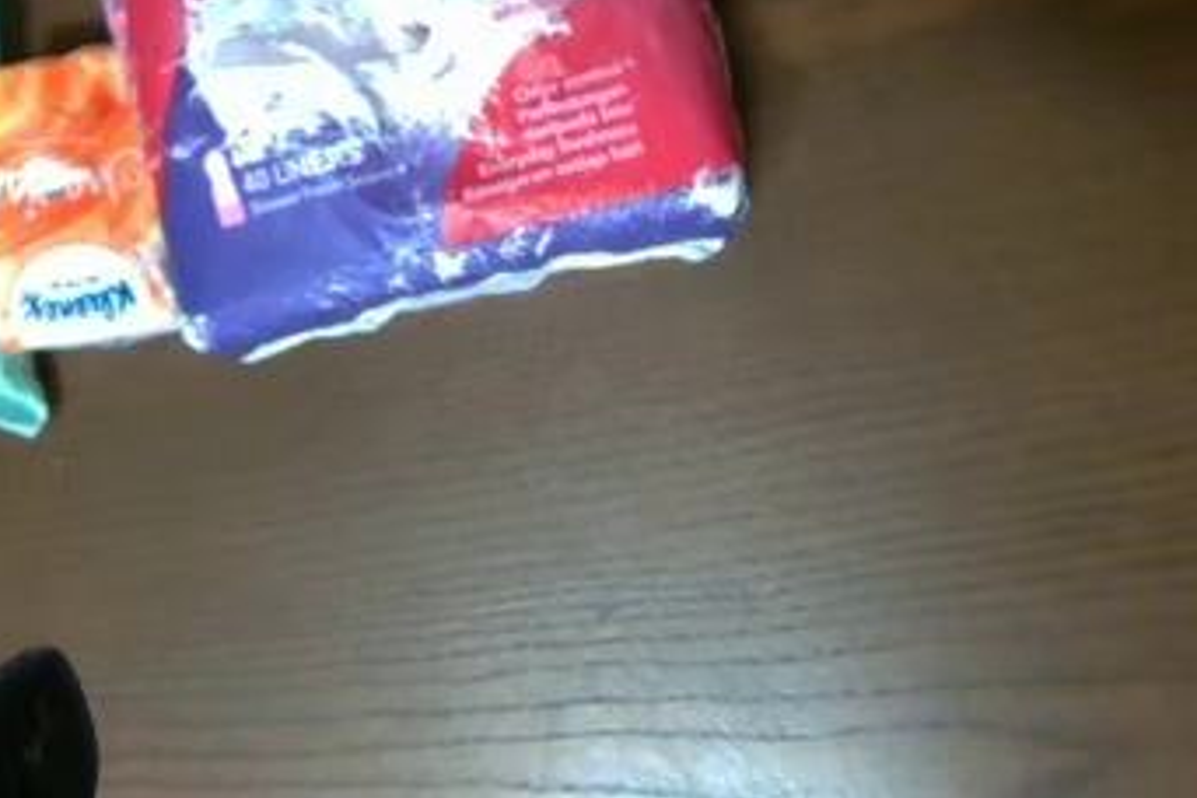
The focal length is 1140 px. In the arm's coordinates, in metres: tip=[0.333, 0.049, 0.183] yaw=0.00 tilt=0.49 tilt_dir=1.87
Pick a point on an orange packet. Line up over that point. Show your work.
Orange packet: at (75, 288)
Going straight down, the gripper lands at: (751, 473)
Gap right in the picture ≈ -0.160 m
Gap up in the picture ≈ 0.044 m
Picture right, in the arm's axes = (cos(yaw), sin(yaw)) = (cos(0.00), sin(0.00)) = (1.000, 0.000)
Picture up, in the arm's axes = (-sin(yaw), cos(yaw)) = (0.000, 1.000)
Move = gap right · picture right + gap up · picture up = -0.160 · (1.000, 0.000) + 0.044 · (0.000, 1.000) = (-0.160, 0.044) m
Goal = tip + move = (0.333, 0.049) + (-0.160, 0.044) = (0.173, 0.093) m
Distance to move = √((-0.160)² + 0.044²) = 0.166 m
Already lined up (within 0.02 m)? 0.166 ≥ 0.02, so no
